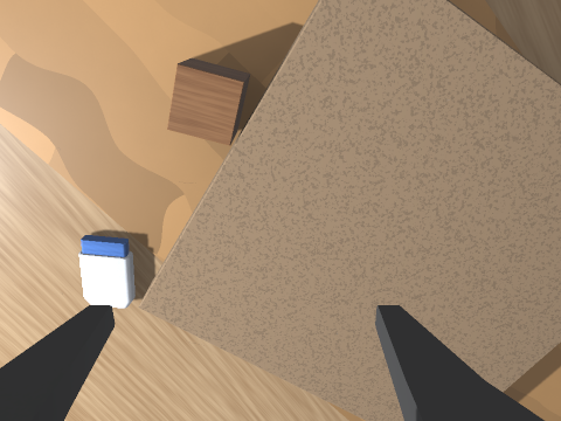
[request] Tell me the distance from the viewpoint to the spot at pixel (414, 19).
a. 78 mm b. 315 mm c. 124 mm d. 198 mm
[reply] d
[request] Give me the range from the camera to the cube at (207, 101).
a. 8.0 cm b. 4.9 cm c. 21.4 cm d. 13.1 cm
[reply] c
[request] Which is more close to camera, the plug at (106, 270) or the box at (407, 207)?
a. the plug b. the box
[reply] b
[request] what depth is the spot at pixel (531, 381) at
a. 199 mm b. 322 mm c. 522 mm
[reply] b
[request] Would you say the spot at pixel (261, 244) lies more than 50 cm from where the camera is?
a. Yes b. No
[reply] b
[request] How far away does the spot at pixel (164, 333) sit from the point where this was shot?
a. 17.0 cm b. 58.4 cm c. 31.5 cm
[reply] c
